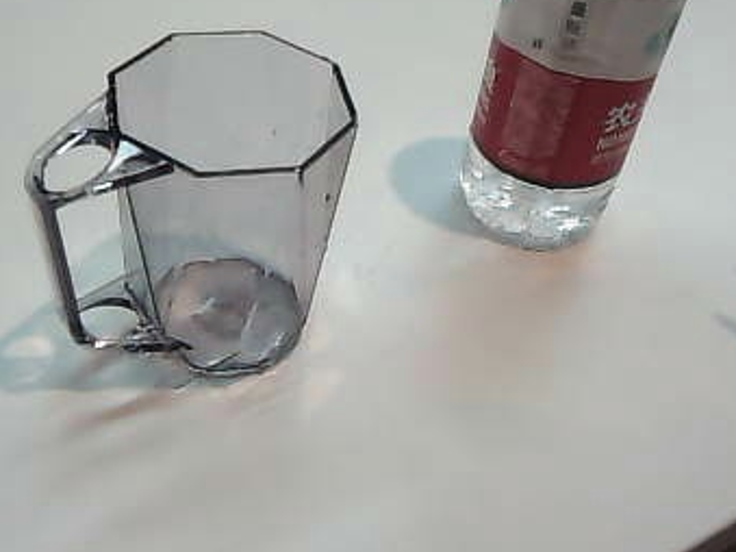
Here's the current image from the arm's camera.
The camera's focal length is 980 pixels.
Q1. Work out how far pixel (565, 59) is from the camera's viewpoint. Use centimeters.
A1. The depth is 35.7 centimeters.

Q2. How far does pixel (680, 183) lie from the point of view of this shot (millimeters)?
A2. 470 millimeters or so.

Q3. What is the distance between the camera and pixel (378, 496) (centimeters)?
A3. Somewhere near 33.3 centimeters.

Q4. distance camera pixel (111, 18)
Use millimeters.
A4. The camera is 513 millimeters from pixel (111, 18).

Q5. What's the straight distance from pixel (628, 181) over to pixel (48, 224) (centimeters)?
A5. roughly 28.1 centimeters

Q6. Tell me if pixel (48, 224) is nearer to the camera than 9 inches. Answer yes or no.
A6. no

